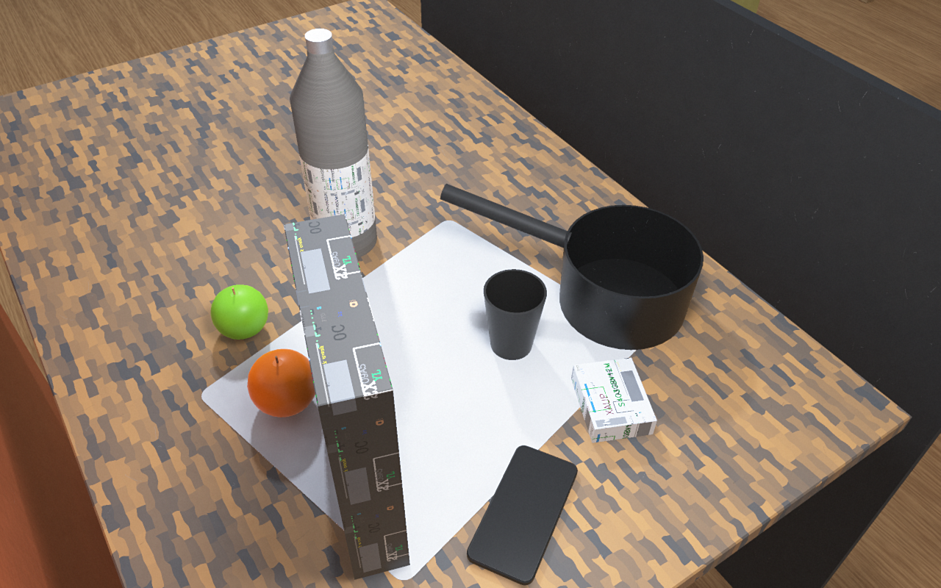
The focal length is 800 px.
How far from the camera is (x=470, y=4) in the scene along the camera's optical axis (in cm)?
158.6

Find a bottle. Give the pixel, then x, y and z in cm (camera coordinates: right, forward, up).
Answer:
(334, 141), at (-16.4, 95.8, 18.4)

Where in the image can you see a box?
(351, 392)

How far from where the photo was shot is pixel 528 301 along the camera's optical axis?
0.97m

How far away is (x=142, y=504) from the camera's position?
0.83 metres

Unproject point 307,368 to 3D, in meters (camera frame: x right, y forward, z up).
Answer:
(-0.182, 0.888, -0.083)

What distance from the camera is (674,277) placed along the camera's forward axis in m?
1.06

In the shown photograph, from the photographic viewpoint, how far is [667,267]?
3.498 feet

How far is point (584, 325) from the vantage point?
3.246 ft

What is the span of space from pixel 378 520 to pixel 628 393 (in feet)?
1.11

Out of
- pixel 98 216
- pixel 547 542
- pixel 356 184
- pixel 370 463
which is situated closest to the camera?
pixel 370 463

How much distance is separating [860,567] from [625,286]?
101.9 cm

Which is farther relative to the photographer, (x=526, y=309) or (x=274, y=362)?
(x=526, y=309)

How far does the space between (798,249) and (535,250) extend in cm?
36.8

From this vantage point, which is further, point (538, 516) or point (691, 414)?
point (691, 414)

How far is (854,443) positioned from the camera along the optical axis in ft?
2.94

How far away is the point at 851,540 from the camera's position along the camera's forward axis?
49.51 inches

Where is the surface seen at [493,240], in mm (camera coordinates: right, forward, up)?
(33, 1129, 76)

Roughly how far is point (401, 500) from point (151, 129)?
2.933ft
